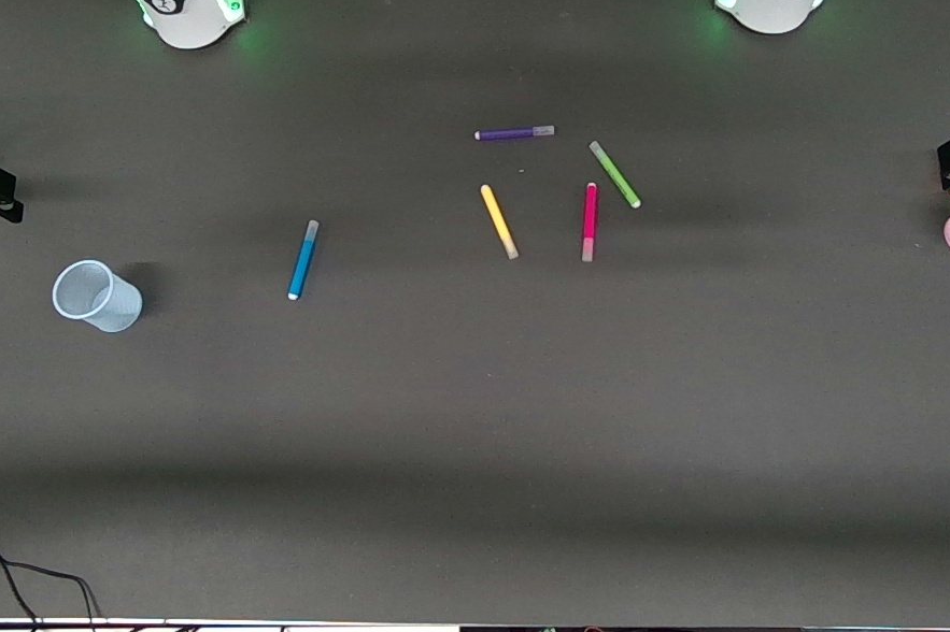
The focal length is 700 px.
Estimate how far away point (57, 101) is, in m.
1.239
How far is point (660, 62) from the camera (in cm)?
121.5
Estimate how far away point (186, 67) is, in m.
1.257
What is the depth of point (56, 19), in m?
1.312
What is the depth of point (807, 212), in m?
1.106
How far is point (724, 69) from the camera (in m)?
1.198
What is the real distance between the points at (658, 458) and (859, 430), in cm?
28.4
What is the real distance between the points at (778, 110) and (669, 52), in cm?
20.6
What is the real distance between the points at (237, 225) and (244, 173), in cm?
9.2
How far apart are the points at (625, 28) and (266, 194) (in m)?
0.687
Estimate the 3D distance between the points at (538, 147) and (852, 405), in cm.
60.5
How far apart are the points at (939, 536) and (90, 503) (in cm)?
116.9
